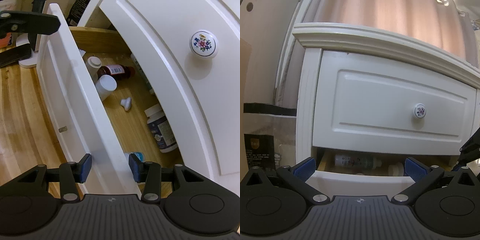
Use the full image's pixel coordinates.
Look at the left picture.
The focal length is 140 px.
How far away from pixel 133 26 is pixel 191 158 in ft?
0.658

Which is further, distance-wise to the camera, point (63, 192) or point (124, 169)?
point (124, 169)

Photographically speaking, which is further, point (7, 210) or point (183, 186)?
point (183, 186)

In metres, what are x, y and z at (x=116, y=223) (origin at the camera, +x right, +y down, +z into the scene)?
(-0.001, 0.039, 0.041)

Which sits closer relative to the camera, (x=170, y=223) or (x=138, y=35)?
(x=170, y=223)

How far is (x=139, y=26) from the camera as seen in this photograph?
160mm

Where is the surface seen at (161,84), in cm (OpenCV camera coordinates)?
(5.5, -4.7, 16.8)

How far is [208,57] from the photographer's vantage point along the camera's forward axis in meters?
0.110

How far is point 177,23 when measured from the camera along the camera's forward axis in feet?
0.402

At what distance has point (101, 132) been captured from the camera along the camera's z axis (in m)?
0.114

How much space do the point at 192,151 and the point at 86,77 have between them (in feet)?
0.507

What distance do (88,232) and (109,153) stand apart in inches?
3.03

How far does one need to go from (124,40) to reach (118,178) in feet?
0.621

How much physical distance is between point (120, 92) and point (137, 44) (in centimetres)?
13.9

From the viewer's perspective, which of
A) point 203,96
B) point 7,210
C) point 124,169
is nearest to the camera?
point 7,210

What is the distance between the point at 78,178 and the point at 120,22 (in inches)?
8.69

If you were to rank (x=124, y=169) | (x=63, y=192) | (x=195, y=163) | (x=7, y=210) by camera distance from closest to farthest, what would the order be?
1. (x=7, y=210)
2. (x=63, y=192)
3. (x=124, y=169)
4. (x=195, y=163)

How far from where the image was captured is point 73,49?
126 millimetres

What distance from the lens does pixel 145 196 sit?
0.058 meters

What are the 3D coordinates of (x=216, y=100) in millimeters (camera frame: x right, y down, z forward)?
(105, -22, 121)

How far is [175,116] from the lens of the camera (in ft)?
0.543

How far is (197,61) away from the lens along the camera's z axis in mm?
124

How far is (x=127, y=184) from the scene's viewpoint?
10.9 cm
